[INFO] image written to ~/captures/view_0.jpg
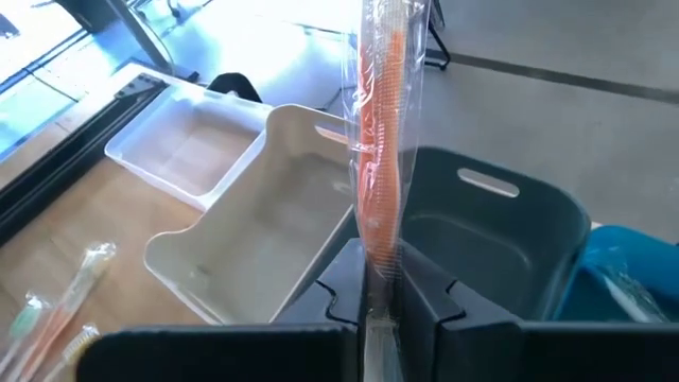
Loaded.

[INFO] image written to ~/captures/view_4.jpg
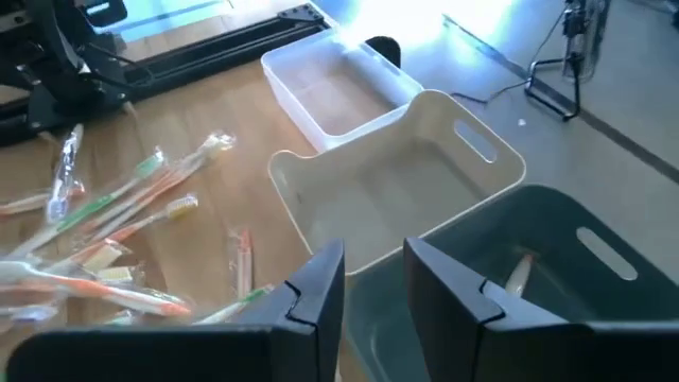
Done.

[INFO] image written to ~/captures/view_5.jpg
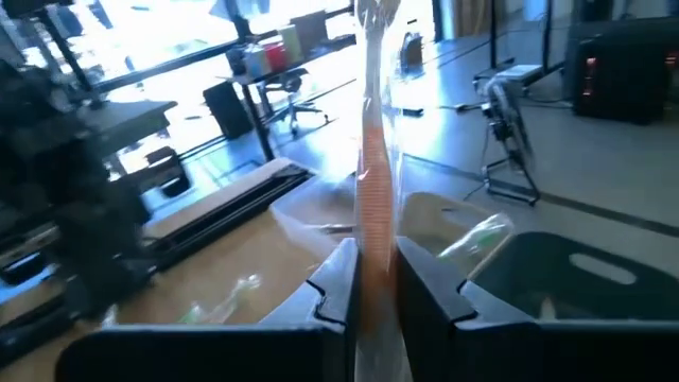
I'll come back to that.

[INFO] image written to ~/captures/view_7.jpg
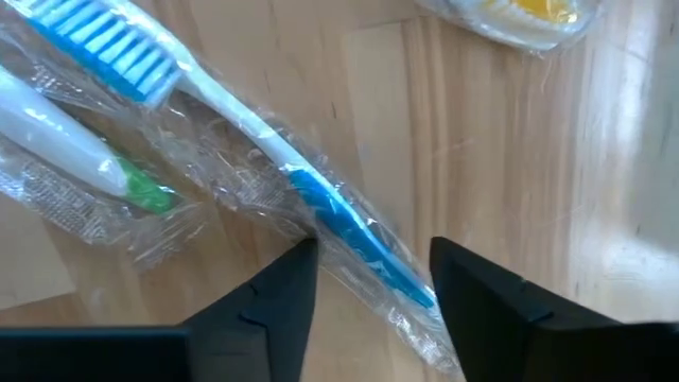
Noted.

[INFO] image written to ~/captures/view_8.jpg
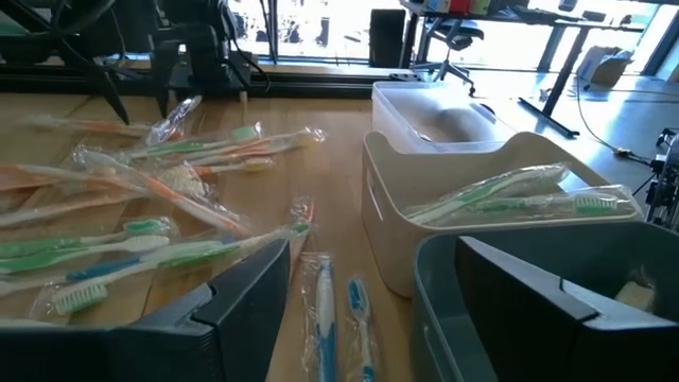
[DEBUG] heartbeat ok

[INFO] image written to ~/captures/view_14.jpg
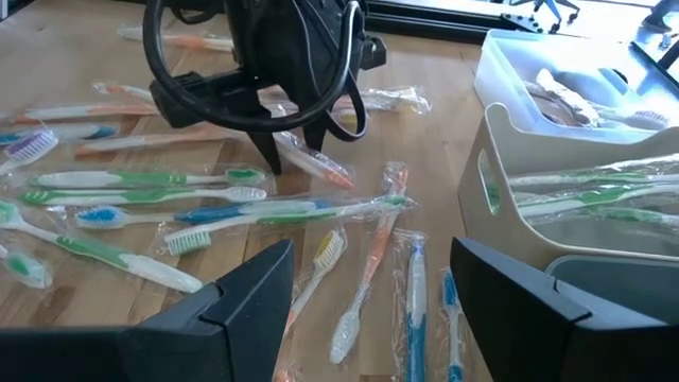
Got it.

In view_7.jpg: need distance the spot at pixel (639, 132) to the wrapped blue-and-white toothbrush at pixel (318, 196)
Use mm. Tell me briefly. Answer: ~110 millimetres
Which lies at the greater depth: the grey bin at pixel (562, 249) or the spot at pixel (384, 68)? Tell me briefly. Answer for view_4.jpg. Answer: The more distant is the spot at pixel (384, 68).
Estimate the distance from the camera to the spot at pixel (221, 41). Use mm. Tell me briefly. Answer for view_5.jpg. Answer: About 3272 millimetres from the camera.
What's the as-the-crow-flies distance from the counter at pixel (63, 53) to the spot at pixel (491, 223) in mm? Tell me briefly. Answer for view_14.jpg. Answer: Around 488 millimetres.
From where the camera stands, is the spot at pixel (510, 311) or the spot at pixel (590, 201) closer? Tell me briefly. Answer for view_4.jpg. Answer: The closer one is the spot at pixel (510, 311).
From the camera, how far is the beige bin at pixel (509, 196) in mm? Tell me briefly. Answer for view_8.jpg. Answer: I'd say 303 millimetres.
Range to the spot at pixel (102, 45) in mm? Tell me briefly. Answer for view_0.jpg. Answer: Maybe 2745 millimetres.
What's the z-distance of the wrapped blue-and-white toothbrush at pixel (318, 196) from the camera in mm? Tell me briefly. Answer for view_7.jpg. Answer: Its depth is about 92 millimetres.
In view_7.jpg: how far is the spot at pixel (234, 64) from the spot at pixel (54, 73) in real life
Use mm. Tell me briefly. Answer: Estimated: 39 millimetres.
